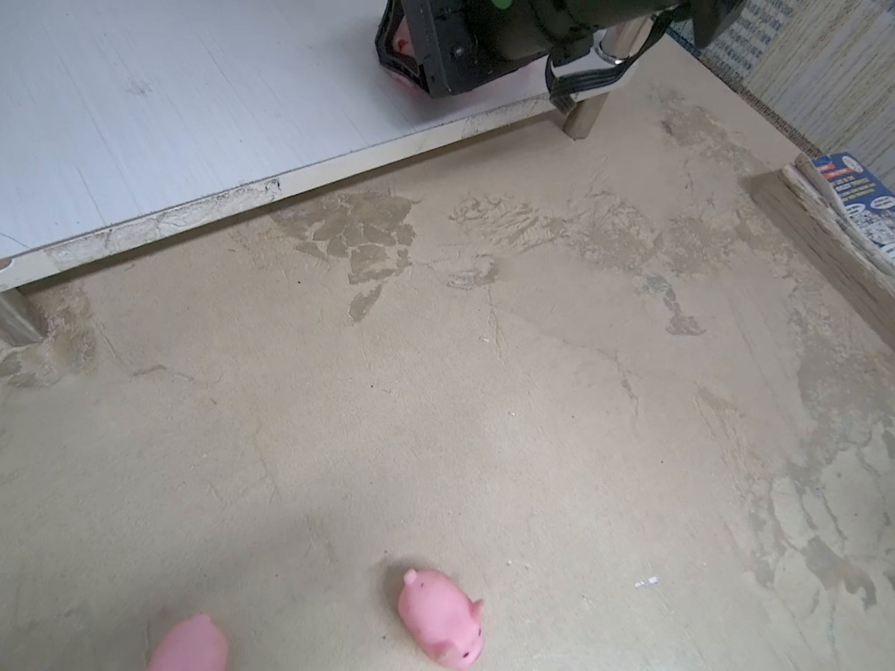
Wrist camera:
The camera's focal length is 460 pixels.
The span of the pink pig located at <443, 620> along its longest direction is 1.8 inches.
